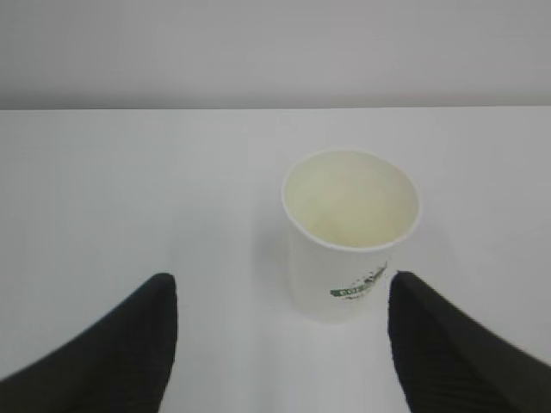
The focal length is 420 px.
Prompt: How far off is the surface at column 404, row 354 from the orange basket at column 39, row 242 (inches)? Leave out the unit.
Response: no orange basket in this image

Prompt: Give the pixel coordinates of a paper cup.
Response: column 349, row 232

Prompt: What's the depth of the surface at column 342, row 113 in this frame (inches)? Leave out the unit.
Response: 20.5

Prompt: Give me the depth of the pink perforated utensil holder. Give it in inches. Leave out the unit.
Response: not in frame

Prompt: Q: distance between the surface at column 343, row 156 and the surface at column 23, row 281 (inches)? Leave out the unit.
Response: 10.7

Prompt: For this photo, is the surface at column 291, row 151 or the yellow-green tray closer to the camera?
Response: yellow-green tray not visible

